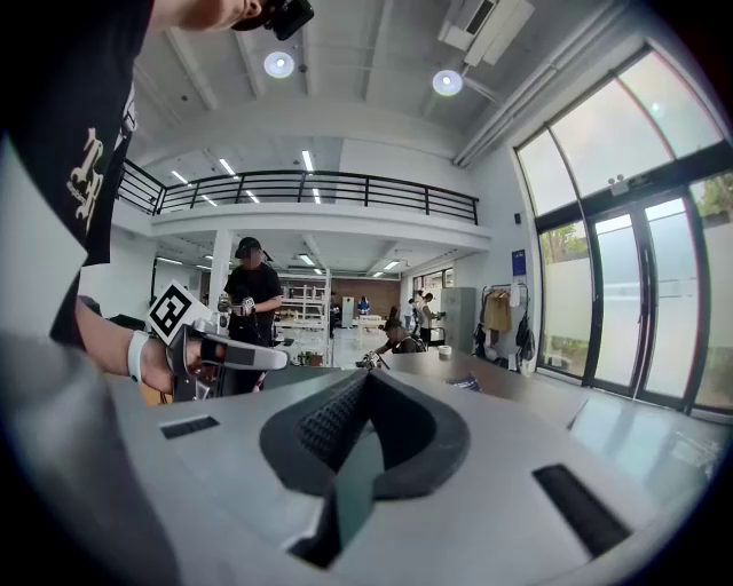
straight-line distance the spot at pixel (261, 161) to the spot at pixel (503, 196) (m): 7.41
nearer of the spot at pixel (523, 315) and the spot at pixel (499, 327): spot at pixel (523, 315)
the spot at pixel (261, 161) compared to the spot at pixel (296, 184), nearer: spot at pixel (296, 184)
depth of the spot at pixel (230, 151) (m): 4.03
